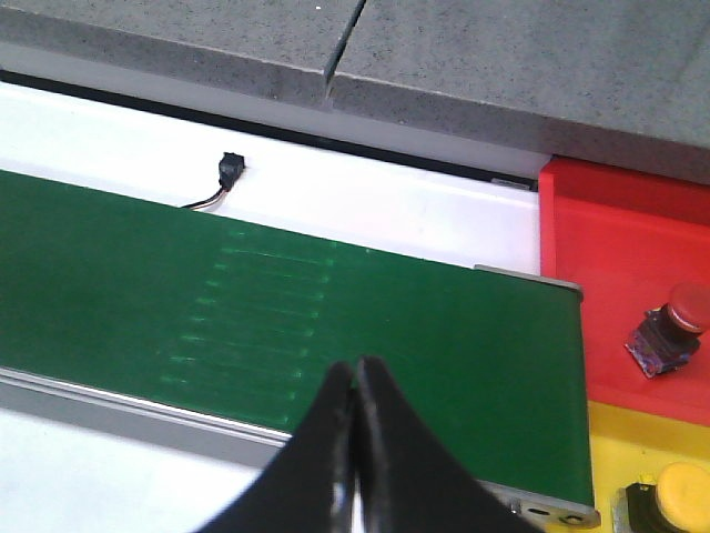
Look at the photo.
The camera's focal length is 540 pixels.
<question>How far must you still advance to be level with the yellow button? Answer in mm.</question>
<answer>Approximately 145 millimetres</answer>
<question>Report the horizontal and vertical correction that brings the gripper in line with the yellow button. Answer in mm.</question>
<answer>Right: 180 millimetres; down: 155 millimetres</answer>
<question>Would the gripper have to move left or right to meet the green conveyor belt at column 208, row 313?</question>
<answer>Left</answer>
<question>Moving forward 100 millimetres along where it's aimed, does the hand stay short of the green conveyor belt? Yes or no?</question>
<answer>Yes</answer>
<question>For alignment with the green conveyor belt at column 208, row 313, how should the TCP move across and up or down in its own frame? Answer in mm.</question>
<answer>Left: 98 millimetres; down: 91 millimetres</answer>
